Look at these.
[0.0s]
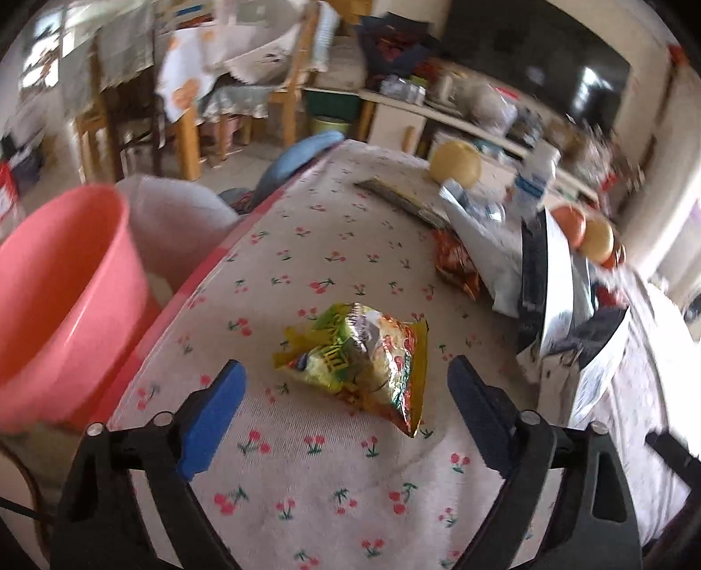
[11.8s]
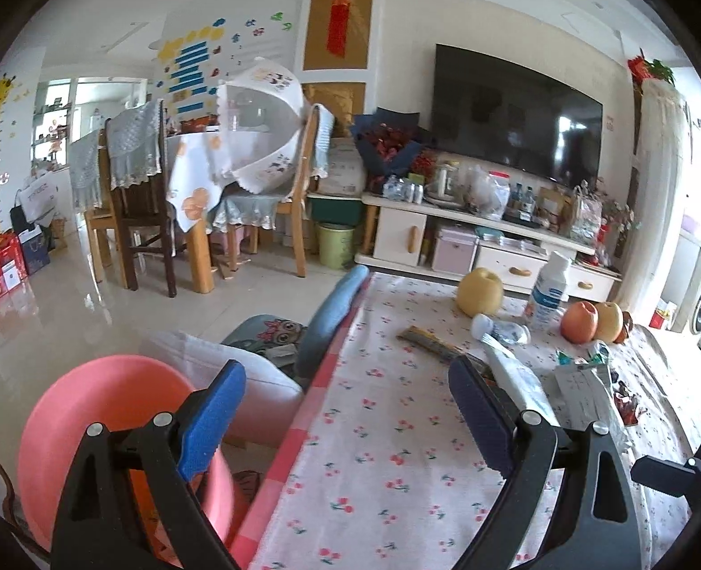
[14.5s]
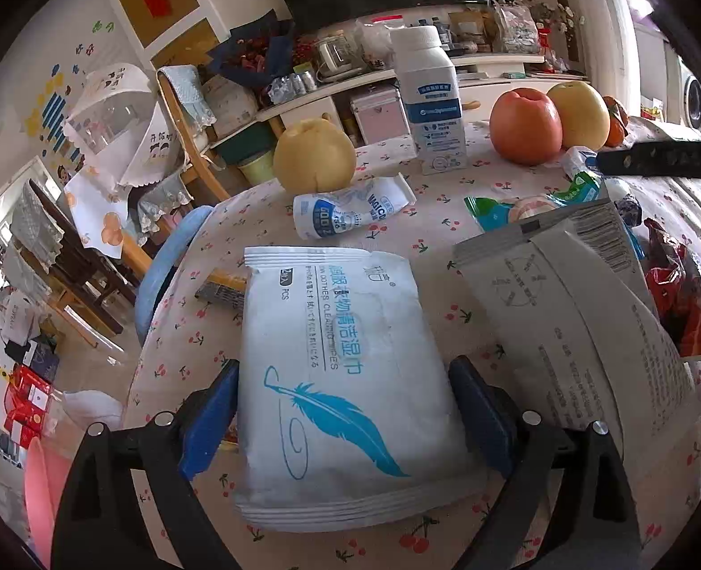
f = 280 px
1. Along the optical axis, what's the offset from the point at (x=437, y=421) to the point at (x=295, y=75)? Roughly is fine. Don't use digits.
Eighty-three centimetres
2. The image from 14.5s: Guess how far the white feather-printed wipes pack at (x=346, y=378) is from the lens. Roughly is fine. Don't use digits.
Ten centimetres
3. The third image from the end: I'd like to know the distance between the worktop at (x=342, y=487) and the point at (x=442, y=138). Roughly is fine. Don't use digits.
One hundred forty centimetres
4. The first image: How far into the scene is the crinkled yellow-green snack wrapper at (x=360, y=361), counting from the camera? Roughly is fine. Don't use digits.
Thirteen centimetres
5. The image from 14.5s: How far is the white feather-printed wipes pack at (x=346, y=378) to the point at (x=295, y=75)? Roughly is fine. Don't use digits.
One hundred twenty-seven centimetres
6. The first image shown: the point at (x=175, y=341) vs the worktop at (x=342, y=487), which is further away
The point at (x=175, y=341)
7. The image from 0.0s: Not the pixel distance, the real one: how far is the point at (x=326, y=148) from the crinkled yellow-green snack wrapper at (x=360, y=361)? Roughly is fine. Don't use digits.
Thirty-seven centimetres
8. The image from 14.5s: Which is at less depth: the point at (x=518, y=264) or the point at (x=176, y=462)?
The point at (x=176, y=462)
